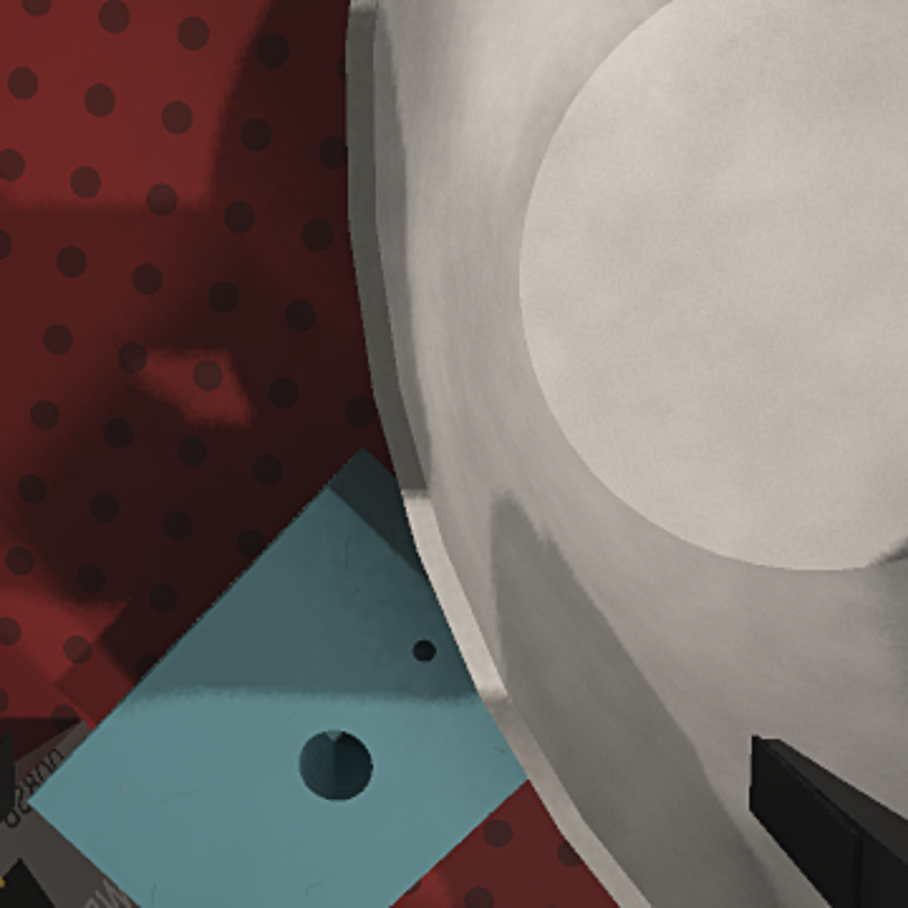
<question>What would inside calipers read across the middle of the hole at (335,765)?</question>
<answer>around 1.7 cm</answer>
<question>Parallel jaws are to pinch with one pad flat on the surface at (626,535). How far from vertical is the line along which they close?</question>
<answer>around 73°</answer>
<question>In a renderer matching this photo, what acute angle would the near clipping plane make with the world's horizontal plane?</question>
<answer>around 7°</answer>
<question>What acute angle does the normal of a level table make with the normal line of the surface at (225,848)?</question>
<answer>around 0°</answer>
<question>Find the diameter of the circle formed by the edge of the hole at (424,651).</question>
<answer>around 0.5 cm</answer>
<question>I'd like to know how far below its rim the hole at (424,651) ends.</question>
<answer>around 0.8 cm</answer>
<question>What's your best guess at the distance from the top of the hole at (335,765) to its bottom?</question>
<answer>around 2.7 cm</answer>
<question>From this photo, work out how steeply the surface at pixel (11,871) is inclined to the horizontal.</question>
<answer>around 90°</answer>
